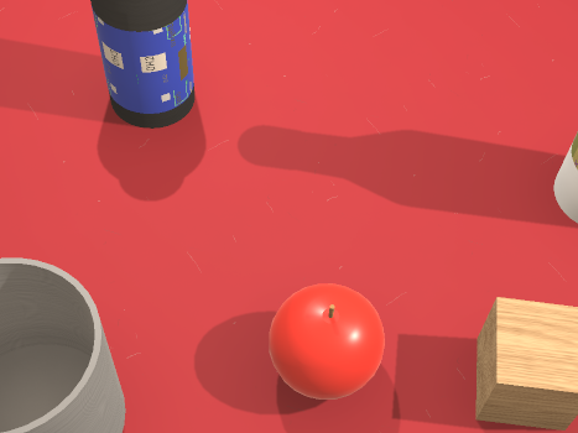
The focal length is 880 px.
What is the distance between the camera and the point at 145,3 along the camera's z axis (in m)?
0.516

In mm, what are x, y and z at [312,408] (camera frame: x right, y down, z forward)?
(13, 108, 493)

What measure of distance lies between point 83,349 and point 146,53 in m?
0.180

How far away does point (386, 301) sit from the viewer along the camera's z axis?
53.3cm

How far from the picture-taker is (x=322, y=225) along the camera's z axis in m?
0.562

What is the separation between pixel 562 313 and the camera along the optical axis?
0.473 metres

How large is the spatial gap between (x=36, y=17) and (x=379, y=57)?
0.814 ft

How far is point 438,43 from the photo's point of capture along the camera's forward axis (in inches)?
25.94

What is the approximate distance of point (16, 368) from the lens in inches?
19.60

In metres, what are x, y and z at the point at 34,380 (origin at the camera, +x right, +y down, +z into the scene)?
(-0.138, 0.089, 0.494)

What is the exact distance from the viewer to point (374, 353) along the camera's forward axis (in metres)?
0.465

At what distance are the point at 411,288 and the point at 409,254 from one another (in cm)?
2.5

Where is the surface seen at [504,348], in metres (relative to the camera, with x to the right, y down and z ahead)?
(0.114, 0.070, 0.460)

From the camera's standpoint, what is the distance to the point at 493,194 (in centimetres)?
58.1

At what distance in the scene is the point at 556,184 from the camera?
0.581 metres
